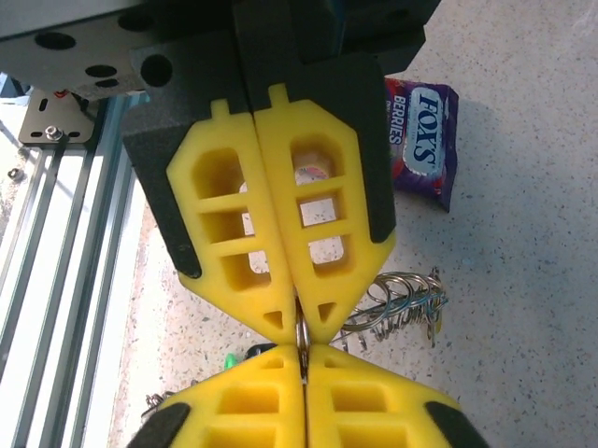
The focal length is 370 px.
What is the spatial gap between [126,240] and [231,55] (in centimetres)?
28.4

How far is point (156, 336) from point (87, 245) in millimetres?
103

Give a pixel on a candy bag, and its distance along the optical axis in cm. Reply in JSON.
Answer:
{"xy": [421, 141], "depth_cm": 32.1}

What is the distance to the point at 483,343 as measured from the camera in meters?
0.286

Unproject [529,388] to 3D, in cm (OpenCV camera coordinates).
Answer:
(17.3, 12.2, 27.4)

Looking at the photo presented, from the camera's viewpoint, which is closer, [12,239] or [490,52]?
[12,239]

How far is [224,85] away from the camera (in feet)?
0.232

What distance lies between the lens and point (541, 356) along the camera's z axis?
28.3 cm

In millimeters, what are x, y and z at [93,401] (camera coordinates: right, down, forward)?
(-151, 127, 265)

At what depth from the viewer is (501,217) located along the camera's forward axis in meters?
0.329

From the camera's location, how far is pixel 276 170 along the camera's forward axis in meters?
0.076

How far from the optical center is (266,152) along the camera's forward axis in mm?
74

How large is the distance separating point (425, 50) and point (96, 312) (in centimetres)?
41.9

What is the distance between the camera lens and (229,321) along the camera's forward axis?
288 millimetres

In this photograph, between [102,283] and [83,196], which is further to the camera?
[83,196]

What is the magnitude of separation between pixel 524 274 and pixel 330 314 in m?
0.286

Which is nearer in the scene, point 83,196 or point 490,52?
point 83,196

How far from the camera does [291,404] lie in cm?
6.3

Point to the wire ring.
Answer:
(302, 335)
